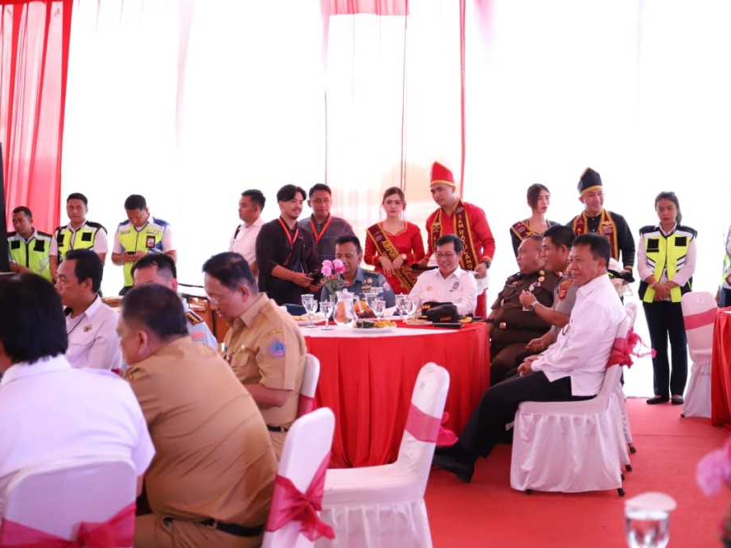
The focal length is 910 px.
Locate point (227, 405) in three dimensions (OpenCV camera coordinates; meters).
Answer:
(-0.35, 0.33, 2.26)

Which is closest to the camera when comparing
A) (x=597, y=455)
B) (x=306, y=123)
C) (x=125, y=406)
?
(x=125, y=406)

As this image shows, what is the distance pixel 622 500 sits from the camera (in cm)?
419

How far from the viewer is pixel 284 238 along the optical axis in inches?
244

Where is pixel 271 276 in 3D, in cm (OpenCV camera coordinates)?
(-64, 1, 620)

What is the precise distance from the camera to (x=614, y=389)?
457 cm

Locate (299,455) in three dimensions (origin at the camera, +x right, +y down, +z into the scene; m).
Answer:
(-0.16, 0.44, 2.18)

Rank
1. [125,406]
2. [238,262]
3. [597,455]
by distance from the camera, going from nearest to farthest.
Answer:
[125,406]
[238,262]
[597,455]

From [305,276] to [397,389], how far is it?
1688mm

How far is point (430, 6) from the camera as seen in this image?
7.44 metres

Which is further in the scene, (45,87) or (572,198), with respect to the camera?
(45,87)

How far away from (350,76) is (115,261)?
2.48 m

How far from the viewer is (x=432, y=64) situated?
7459 mm

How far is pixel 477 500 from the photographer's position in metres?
4.26

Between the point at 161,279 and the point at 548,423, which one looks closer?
the point at 161,279

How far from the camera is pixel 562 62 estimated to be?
7.27m

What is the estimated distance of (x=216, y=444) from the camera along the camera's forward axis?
225cm

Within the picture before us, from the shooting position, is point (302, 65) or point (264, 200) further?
point (302, 65)

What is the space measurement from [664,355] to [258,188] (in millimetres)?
3824

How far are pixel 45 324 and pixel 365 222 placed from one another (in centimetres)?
575

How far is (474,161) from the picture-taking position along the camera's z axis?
753 cm

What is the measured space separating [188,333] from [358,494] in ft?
3.31

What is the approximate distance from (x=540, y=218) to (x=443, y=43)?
73.8 inches
